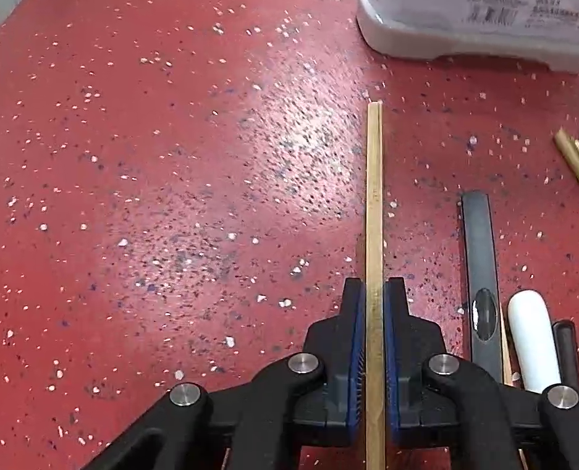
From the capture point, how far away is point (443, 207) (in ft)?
0.484

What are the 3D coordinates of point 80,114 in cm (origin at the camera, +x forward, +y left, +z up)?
(18.5, 12.2, 6.2)

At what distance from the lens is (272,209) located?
0.154 m

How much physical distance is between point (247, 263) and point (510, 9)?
0.174 m

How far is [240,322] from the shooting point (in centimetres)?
13.7

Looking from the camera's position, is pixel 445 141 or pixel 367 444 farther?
pixel 445 141

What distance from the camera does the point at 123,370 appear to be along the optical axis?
133 millimetres

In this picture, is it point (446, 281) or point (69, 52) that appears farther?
point (69, 52)

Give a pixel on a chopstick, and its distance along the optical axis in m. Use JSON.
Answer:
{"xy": [374, 188], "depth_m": 0.149}

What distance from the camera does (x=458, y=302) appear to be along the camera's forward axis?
13.2 centimetres

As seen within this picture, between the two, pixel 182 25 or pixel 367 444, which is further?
pixel 182 25

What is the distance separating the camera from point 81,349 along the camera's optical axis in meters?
0.137

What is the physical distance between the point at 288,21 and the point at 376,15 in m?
0.057

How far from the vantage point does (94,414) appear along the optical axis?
126mm

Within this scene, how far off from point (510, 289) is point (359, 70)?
13.0cm

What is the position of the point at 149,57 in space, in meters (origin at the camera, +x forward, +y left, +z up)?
(0.197, 0.088, 0.099)

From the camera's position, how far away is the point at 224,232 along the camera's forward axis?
5.96 inches

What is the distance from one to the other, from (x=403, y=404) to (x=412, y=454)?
62mm
